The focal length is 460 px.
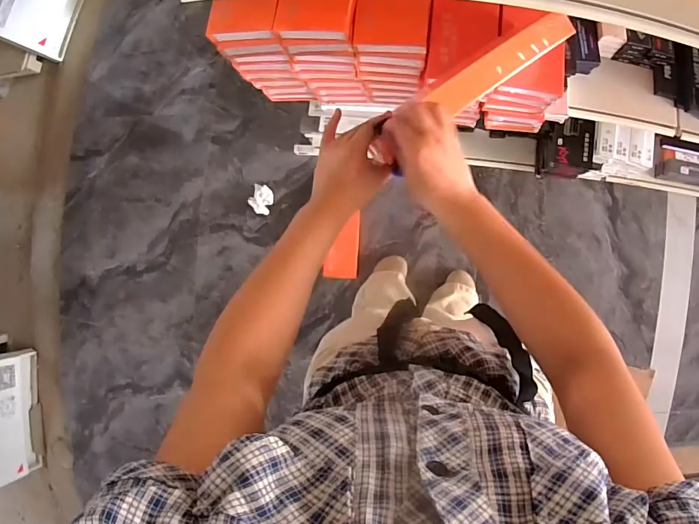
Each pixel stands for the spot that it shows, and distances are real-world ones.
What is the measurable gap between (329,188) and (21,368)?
1.923 metres

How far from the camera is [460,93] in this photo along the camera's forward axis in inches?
19.30

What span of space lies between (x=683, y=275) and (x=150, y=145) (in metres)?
2.031

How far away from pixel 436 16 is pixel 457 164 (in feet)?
0.970

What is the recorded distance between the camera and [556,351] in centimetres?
37.9

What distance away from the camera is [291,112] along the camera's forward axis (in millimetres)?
1473

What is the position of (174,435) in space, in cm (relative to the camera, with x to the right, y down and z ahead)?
(-13.4, 12.8, 31.0)

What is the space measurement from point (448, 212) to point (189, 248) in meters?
1.249

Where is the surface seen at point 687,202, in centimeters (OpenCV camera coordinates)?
(120.6, -21.1, 131.9)

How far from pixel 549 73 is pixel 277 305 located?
531 mm

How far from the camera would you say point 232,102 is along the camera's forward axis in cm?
155.3

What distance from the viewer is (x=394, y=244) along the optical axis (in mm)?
1475

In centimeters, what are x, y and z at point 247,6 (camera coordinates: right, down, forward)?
(-15.3, -35.4, 56.4)

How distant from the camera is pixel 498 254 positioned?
0.429m

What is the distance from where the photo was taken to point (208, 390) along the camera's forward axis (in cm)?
35.9

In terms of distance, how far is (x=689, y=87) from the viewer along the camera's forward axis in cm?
73.7

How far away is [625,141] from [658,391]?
965 mm

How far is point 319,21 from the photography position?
562mm
